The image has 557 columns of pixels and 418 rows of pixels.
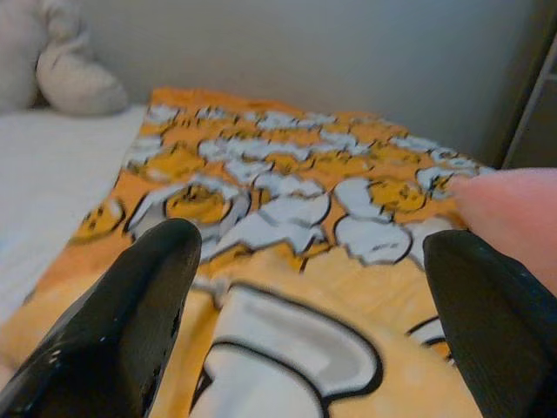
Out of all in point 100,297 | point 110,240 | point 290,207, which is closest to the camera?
point 100,297

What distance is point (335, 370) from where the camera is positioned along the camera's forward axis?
21.2cm

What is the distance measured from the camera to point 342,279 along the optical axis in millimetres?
392

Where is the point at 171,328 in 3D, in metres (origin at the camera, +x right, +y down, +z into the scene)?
(-0.026, 0.028, 0.084)

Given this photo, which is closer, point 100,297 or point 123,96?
point 100,297

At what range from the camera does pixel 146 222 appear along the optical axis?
1.499 ft

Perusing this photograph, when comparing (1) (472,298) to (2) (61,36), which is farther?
(2) (61,36)

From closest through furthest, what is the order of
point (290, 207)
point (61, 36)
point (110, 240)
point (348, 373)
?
point (348, 373) → point (110, 240) → point (290, 207) → point (61, 36)

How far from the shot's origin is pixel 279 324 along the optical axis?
23.5 cm

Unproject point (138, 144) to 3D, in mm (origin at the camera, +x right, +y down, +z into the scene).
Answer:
(-310, -143, 768)

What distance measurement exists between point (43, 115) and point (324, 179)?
2.497 feet

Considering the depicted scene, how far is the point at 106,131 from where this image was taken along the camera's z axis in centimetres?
84.6

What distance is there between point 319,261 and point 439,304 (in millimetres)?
327

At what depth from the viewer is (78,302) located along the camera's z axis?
2.53 inches

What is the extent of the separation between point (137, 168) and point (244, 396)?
1.739 feet

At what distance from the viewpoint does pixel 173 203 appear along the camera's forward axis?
0.506 meters

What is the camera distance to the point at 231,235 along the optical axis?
44.7cm

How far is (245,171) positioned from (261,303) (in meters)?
0.446

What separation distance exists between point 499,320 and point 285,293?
7.48 inches

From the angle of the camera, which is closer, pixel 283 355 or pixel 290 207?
pixel 283 355

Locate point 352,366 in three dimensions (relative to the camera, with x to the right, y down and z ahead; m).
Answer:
(0.042, 0.094, 0.213)

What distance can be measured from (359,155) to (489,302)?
78.2 cm

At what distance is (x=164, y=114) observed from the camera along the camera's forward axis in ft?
3.178
